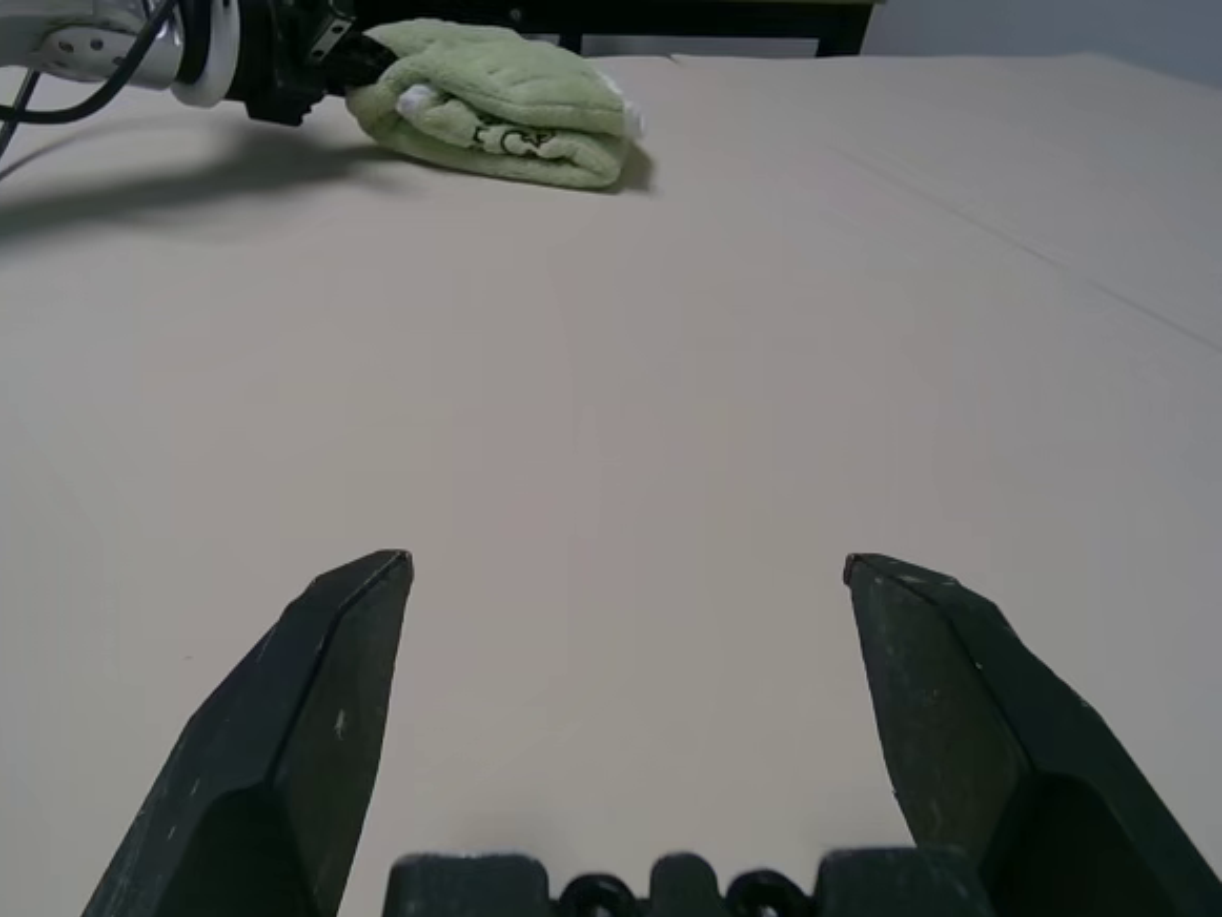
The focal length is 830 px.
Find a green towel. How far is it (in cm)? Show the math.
Pixel: (499, 104)
Opposite edges: (382, 77), (638, 134)
Size in pixels = √((638 - 382)² + (134 - 77)²) = 262 px
True size ≈ 14.9 cm
Depth = focal length × true size / size in pixels = 830 × 14.9 / 262 = 47.2 cm
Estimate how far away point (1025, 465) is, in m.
0.29
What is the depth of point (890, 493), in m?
0.27
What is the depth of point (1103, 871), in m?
0.07
